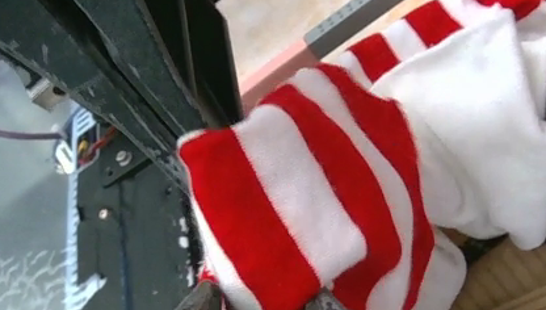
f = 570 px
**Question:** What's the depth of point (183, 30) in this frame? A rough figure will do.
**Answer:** In this image, the depth of point (183, 30) is roughly 6 inches.

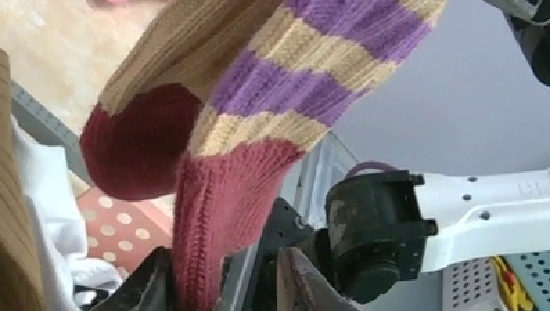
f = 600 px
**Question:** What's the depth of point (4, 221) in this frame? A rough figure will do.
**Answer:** In this image, the depth of point (4, 221) is roughly 10 inches.

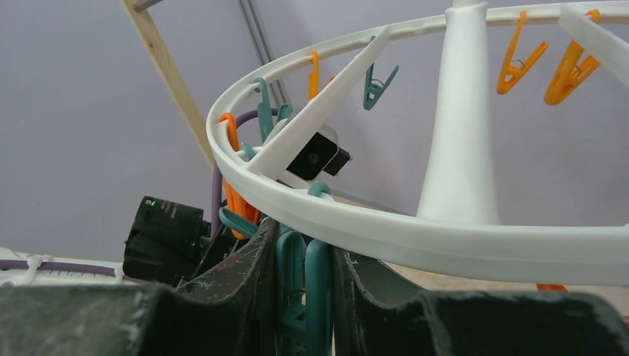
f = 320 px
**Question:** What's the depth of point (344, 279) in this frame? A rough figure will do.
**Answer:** In this image, the depth of point (344, 279) is roughly 3 inches.

